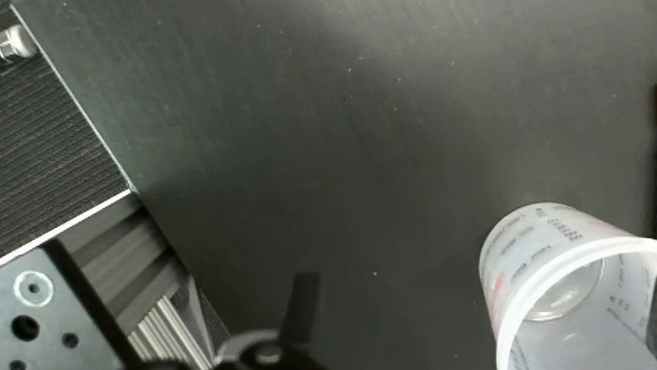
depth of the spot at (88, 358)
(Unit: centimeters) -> 24.3 cm
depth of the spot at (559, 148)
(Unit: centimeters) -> 30.2 cm
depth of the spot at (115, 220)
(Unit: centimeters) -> 29.7 cm
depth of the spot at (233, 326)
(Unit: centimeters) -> 33.3 cm
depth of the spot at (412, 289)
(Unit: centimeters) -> 32.3 cm
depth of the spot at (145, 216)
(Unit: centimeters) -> 32.8 cm
